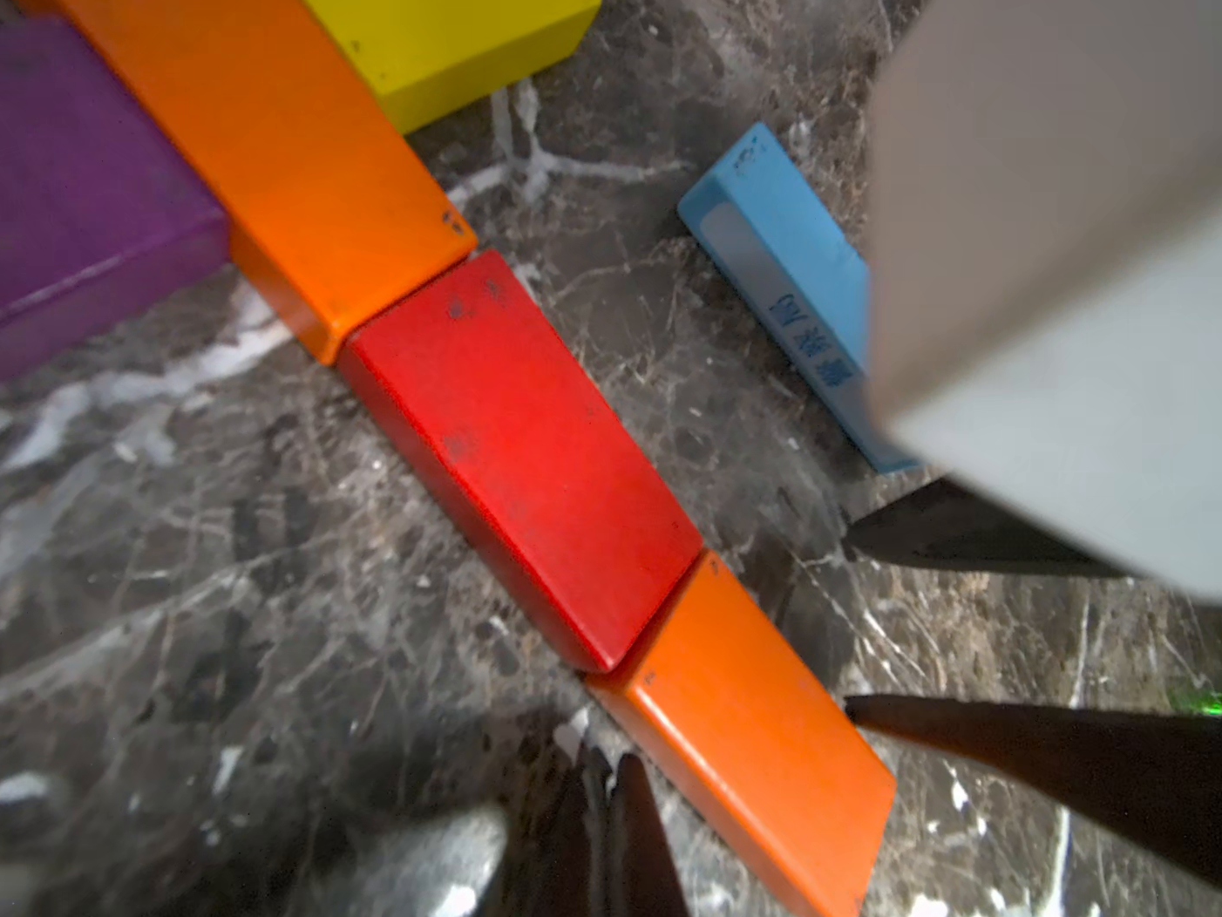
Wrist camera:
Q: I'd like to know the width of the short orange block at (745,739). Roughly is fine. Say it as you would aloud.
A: Three centimetres
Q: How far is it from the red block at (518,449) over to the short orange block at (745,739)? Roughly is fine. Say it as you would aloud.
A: Six centimetres
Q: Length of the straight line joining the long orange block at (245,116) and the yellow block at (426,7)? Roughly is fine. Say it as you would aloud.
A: Four centimetres
